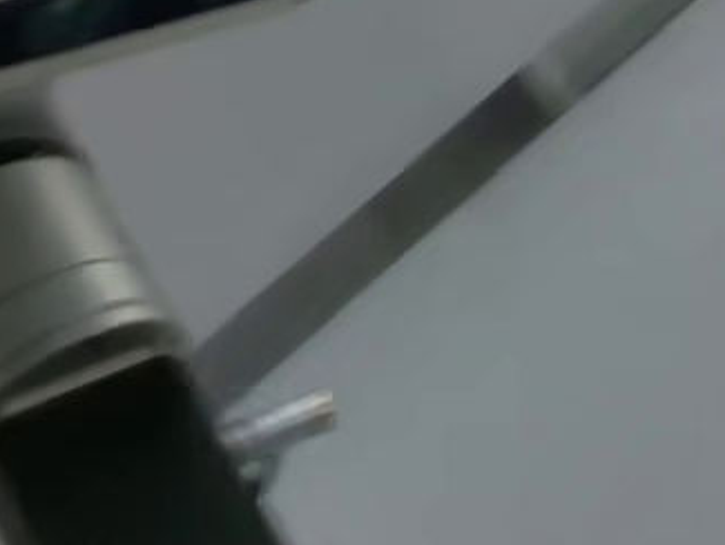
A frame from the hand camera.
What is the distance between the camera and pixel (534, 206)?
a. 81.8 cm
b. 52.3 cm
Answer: a
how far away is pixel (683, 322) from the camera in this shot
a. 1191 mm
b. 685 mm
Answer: b
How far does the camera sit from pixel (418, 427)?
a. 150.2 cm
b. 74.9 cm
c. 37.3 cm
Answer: b
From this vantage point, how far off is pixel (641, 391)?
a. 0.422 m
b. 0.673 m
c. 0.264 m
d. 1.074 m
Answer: b
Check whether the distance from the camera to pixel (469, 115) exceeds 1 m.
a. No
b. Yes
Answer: a
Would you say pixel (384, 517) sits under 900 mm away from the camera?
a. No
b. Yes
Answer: b
